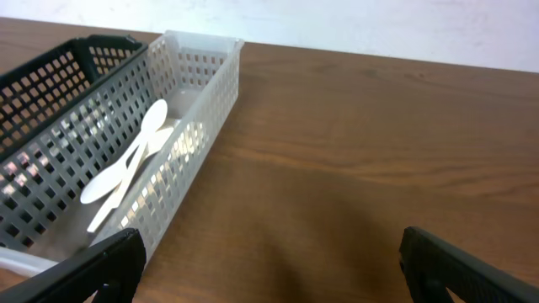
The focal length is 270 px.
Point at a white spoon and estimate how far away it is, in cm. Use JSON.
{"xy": [105, 181], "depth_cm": 29.6}
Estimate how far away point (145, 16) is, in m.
0.58
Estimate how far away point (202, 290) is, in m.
0.23
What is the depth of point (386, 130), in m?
0.39
